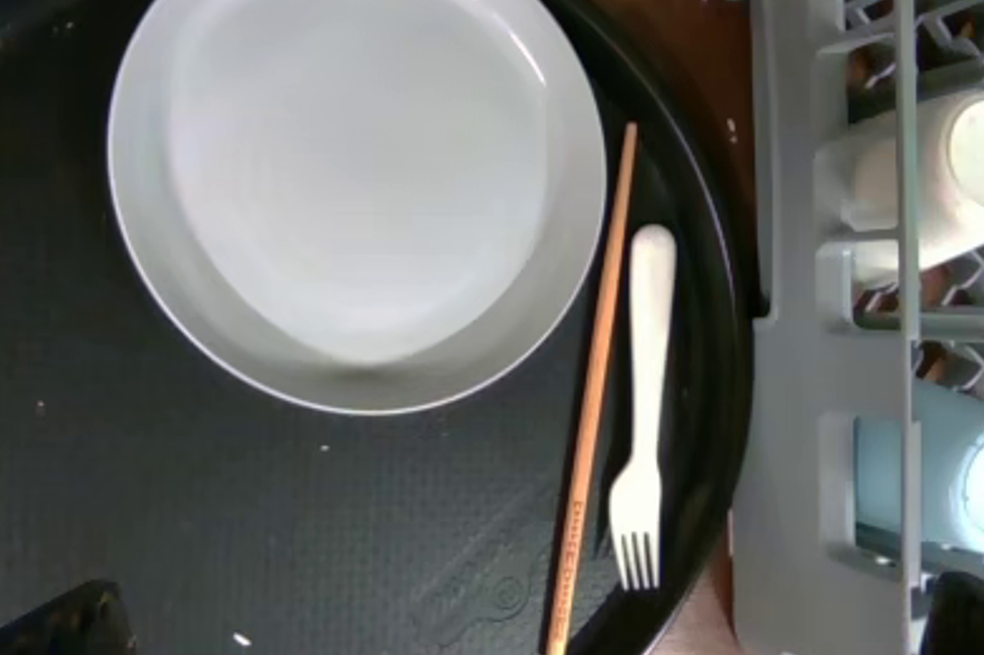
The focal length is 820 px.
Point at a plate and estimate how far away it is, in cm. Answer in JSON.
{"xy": [358, 152], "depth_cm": 32.0}
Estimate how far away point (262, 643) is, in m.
0.315
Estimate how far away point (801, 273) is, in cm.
34.7
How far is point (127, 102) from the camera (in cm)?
27.6
